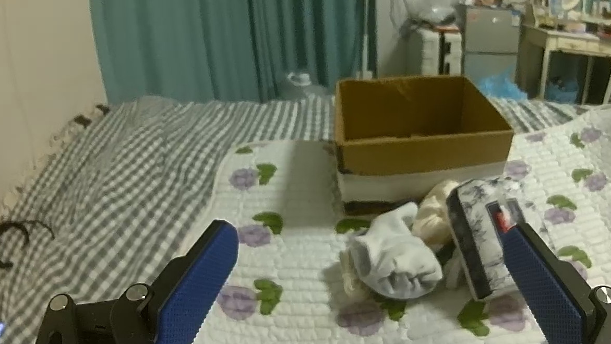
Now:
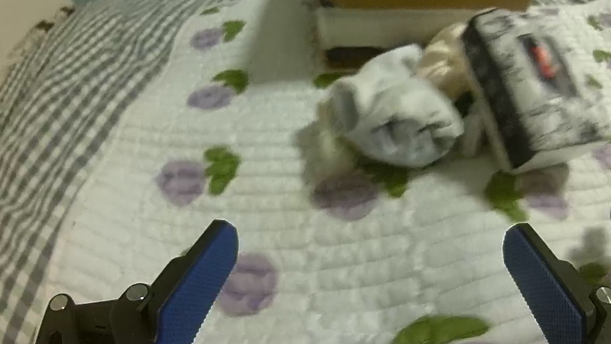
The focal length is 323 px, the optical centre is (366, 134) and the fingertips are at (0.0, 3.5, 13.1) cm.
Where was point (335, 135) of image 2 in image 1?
[353, 278]
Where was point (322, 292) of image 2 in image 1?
out of view
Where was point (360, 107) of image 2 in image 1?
[371, 262]
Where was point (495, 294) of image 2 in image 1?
out of view
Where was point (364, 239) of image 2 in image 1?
out of view
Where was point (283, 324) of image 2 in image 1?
out of view
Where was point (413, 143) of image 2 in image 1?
[408, 285]
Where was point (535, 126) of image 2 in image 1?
[493, 273]
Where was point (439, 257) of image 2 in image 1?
out of view
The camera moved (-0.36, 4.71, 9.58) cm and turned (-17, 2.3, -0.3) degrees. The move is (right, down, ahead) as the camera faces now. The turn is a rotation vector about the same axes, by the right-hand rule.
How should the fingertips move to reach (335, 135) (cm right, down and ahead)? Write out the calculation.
In image 1: (353, 278)
Lens distortion: too large to triangulate
Depth ≈ 22.5 cm
Right of the camera = (x - centre x) · depth / focal length = (335 - 366) · 22.5 / 323 = -2.2 cm
Down from the camera = (y - centre y) · depth / focal length = (135 - 134) · 22.5 / 323 = 0.1 cm
Offset = (right, down, depth) - fingertips = (-2.2, 0.1, 22.5) - (0.0, 3.5, 13.1) = (-2.2, -3.4, 9.4) cm
Is that point where the fingertips would close? no
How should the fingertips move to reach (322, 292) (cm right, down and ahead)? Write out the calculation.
In image 1: out of view, so can't triangulate
Depth ≈ 16.8 cm
Right of the camera ≈ -2.5 cm
Down from the camera ≈ 9.1 cm
Offset = (right, down, depth) - fingertips = (-2.5, 9.1, 16.8) - (0.0, 3.5, 13.1) = (-2.5, 5.6, 3.7) cm
Is that point where the fingertips would close? no
